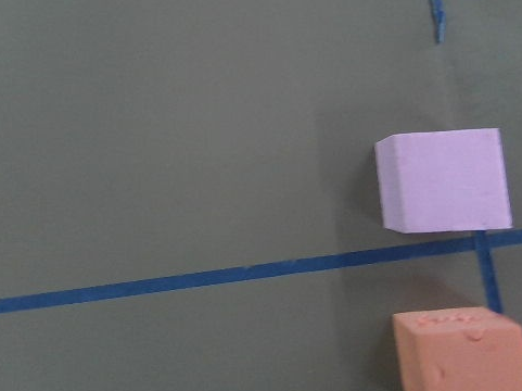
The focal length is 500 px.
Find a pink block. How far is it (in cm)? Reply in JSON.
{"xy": [442, 180], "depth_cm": 29.5}
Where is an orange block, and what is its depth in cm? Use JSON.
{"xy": [458, 352], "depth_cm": 27.6}
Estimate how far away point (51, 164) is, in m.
0.36
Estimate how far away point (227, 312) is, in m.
0.35
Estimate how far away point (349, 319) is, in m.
0.34
